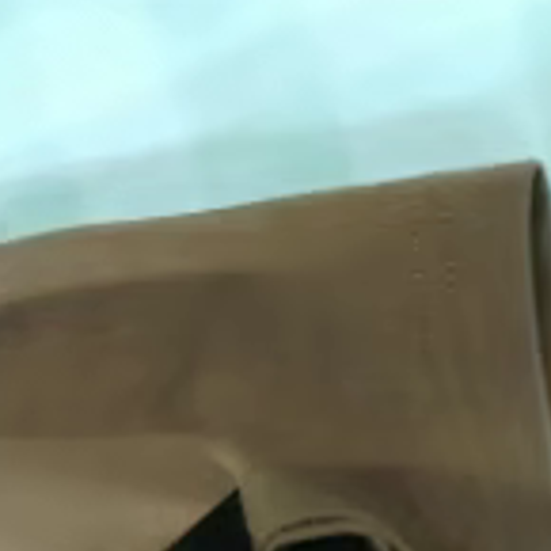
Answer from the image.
Q1. I'm trying to figure out if the surface at (226, 537) or the surface at (47, 43) is closer to the camera. Which?
A1. The surface at (226, 537)

Q2. Estimate how far from the lens the surface at (1, 100) is. No need to be exact. Don't use digits.
A2. Two hundred fifty-two millimetres

Q3. What distance separates the surface at (43, 20) from the camera? No need to be exact. Don't use digits.
A3. Two hundred thirty-six millimetres

Q4. What's the camera depth reading for the surface at (20, 28)? No need to be exact. Don't use digits.
A4. Two hundred forty-one millimetres

